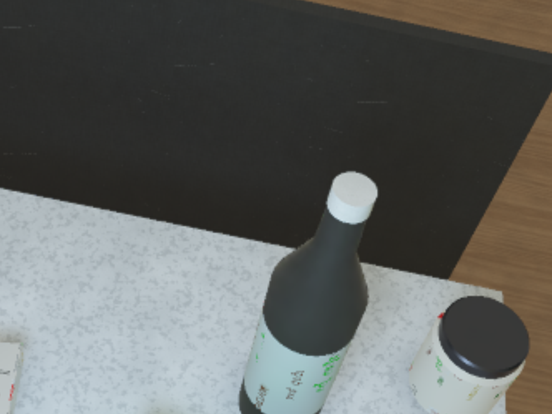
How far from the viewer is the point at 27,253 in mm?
877

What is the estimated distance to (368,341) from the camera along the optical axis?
87.6 centimetres

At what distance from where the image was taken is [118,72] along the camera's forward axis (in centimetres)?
102.3

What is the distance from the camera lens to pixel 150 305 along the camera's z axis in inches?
33.92

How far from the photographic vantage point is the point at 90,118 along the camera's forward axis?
3.557ft
